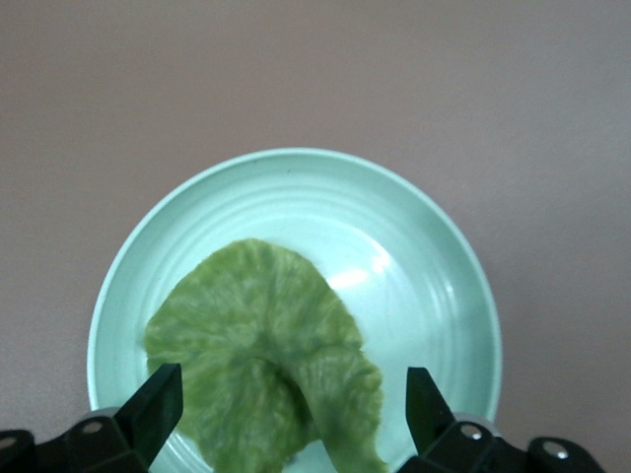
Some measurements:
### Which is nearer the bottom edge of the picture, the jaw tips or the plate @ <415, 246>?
The jaw tips.

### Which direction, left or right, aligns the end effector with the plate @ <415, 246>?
Right.

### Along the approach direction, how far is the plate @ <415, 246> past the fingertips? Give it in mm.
62 millimeters.

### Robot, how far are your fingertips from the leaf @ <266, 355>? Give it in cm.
3.6 centimeters.

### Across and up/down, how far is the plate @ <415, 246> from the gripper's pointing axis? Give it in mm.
66 millimeters right, then 54 millimeters up.

